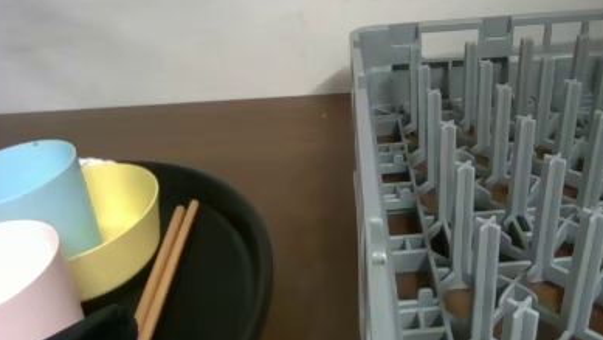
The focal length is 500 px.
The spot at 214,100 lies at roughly 654 mm from the camera.
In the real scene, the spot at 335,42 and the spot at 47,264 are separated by 415 mm, point to point.
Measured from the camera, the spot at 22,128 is 652 mm away.
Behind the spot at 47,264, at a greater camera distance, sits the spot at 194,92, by 380 mm.
